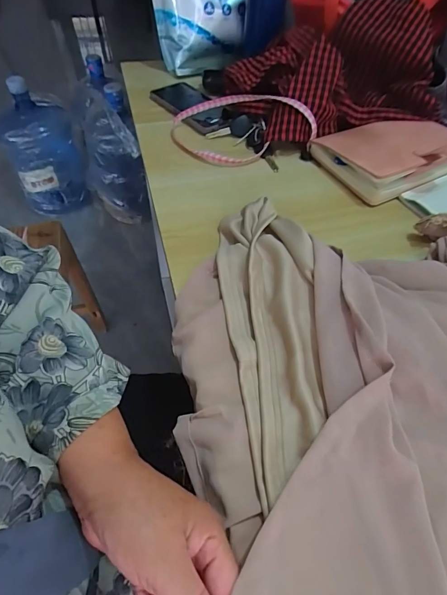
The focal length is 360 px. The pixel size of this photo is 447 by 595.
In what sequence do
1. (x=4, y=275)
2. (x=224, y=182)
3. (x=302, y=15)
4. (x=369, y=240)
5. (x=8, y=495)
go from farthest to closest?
(x=302, y=15), (x=224, y=182), (x=369, y=240), (x=4, y=275), (x=8, y=495)

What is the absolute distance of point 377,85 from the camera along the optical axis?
0.582 meters

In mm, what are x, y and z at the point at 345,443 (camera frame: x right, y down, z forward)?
(96, 114, 287)

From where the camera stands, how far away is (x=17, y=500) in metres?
0.195

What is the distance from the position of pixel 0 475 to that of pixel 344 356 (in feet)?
0.884

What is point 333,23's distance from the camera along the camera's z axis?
55.7 centimetres

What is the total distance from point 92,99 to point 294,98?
0.943m

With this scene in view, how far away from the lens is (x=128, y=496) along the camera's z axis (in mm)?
222

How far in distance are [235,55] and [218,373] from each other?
0.647 m

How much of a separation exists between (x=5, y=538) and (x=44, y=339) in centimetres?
12.4

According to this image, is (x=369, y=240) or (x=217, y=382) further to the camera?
(x=369, y=240)

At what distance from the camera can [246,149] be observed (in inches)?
22.17

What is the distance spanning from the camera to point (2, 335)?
0.265 m

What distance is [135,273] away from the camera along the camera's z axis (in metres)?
1.335

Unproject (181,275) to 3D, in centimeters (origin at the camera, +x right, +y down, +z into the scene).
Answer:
(-4.7, -2.5, 40.8)

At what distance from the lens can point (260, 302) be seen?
375 mm

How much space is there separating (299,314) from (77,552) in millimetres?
248

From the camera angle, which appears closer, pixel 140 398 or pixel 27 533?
pixel 27 533

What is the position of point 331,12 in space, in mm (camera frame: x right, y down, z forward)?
(172, -455, 549)

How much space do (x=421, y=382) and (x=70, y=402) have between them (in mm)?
280

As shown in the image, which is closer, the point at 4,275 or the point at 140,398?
the point at 4,275

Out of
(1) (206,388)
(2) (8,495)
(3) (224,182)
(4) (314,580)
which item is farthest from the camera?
(3) (224,182)

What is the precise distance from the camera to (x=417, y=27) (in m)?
0.514
